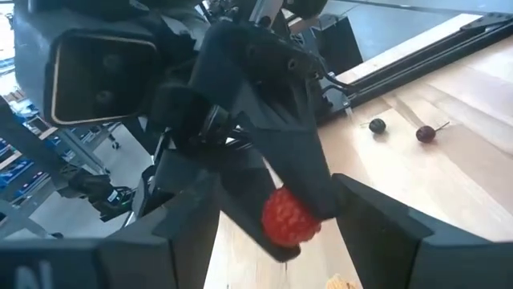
Q1. Is the red berry at pixel (291, 225) to the right of the dark berry at pixel (377, 125) or to the left of it, in the image?
A1. Left

Q2. To head to the red berry at pixel (291, 225), should the dark berry at pixel (377, 125) move down or up in the image?
A2. Down

Q3. Answer farther or closer: relative to the camera, which way must the dark berry at pixel (377, 125) move to reach the red berry at pixel (291, 225)?
A3. Closer

Q4. Is the red berry at pixel (291, 225) narrow enough to fit in the gripper, which opens to 1 cm? True or false?
A4. False

